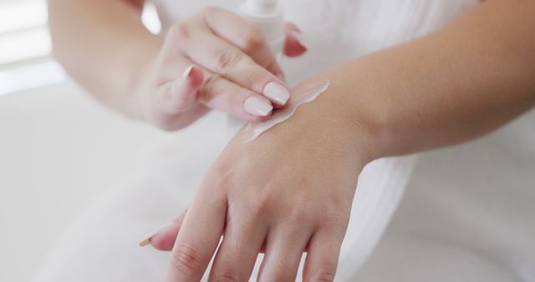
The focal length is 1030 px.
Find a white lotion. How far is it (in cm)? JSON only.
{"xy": [286, 111], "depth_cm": 57.8}
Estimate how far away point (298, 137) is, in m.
0.56
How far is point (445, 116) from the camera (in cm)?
60.1
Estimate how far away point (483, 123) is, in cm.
61.3
